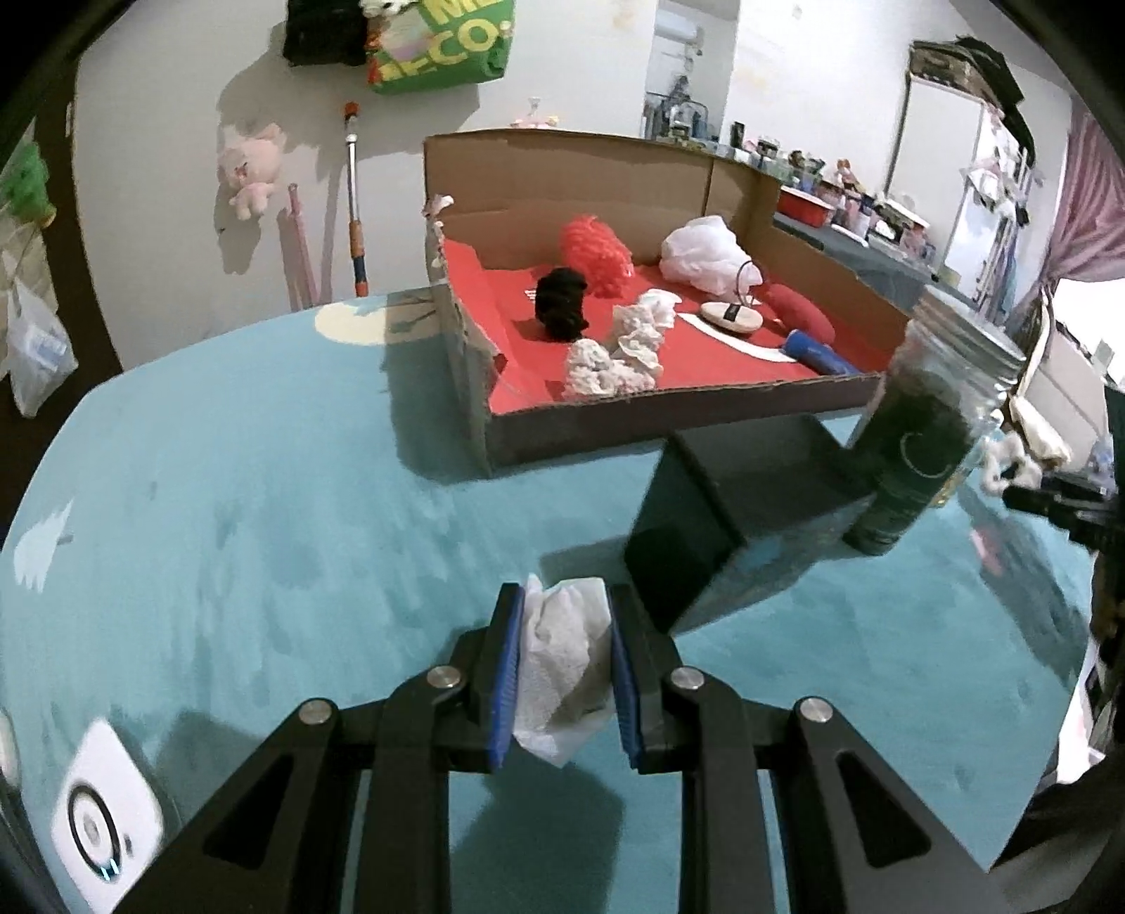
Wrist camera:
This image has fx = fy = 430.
- To pick up the black pom at pixel column 560, row 303, how wide is it across? I need it in cm. Just the number.
= 3.1
- Who's closer to the camera, the black cube box at pixel column 731, row 512 or the black pom at pixel column 560, row 303?
= black cube box
